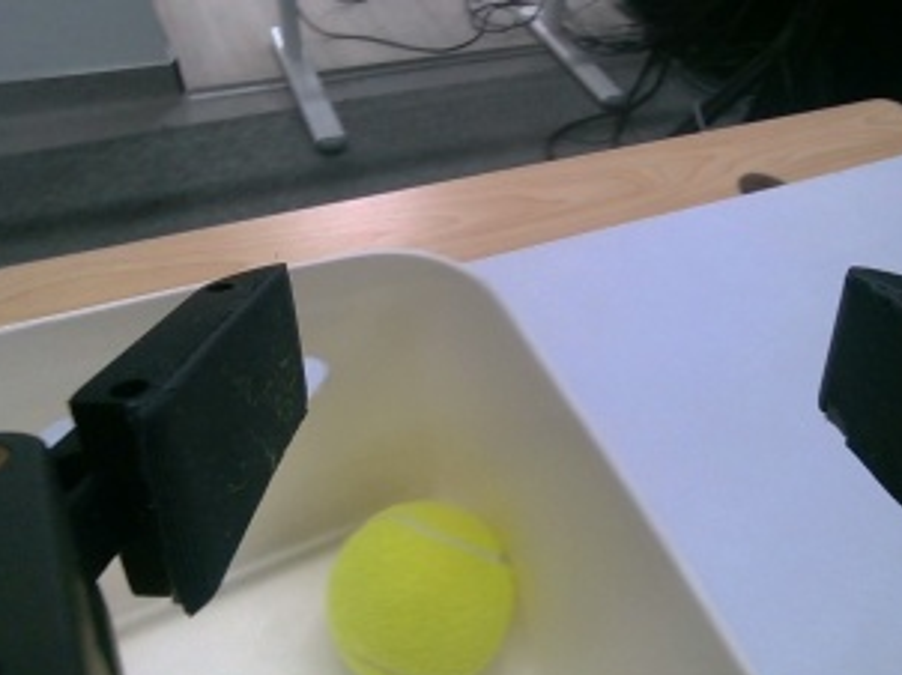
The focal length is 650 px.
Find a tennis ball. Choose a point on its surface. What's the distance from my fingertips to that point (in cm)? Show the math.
Where the fingertips would meet: at (550, 330), depth ~ 10.8 cm
Tennis ball: at (422, 574), depth ~ 22.4 cm
Forward = object depth - fingertip depth = 22.4 - 10.8 = 11.6 cm
Right of the fingertips ~ -3.9 cm
Down from the fingertips ~ 8.0 cm
Distance = sqrt(forward**2 + right**2 + down**2) = sqrt(11.6**2 + (-3.9)**2 + 8.0**2) = 14.6 cm
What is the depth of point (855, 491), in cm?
33.8
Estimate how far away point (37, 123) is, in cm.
141.6
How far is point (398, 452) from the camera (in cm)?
26.5
